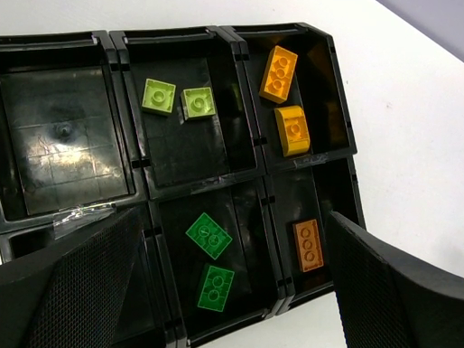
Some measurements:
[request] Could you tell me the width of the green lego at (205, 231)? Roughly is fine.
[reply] About 3 cm.
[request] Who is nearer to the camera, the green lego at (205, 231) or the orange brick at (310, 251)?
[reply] The green lego.
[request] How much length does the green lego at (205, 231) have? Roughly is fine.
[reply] About 5 cm.
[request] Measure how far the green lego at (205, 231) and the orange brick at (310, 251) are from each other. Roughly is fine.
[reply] About 15 cm.
